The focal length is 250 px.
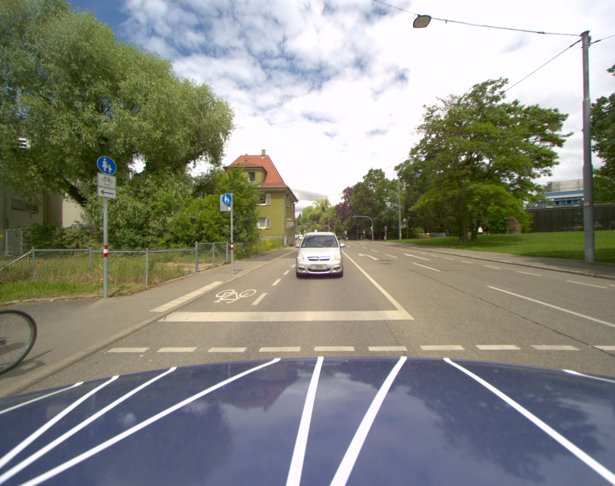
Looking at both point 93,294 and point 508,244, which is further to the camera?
point 508,244

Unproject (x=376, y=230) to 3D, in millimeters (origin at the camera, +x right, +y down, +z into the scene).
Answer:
(18787, -3384, 64586)

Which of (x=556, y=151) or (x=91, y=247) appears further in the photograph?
(x=556, y=151)

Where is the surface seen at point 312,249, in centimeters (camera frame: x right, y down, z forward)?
(25, 25, 1019)

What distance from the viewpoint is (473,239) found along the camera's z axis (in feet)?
92.7

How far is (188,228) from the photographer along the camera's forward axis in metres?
15.2

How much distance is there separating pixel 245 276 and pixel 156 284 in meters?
3.06

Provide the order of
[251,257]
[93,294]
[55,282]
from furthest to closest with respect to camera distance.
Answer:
1. [251,257]
2. [55,282]
3. [93,294]

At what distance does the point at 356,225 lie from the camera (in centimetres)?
7275

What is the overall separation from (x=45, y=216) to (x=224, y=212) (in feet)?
69.6

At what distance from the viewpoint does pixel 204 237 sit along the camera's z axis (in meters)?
15.2

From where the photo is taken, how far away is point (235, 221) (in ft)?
48.7

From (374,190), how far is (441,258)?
48.8 metres

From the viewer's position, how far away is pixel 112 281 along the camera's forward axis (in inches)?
285

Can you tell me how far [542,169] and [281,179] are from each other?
87.7 feet

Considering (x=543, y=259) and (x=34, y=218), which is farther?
(x=34, y=218)

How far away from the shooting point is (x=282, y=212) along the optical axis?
94.7 feet

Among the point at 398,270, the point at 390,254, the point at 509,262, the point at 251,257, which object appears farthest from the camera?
the point at 390,254

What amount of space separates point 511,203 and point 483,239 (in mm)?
11108

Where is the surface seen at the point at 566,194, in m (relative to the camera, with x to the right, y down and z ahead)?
(73.85, -13.83, 65.07)

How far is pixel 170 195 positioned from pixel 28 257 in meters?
10.2

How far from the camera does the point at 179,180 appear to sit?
18583mm

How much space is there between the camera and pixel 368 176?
6795 cm
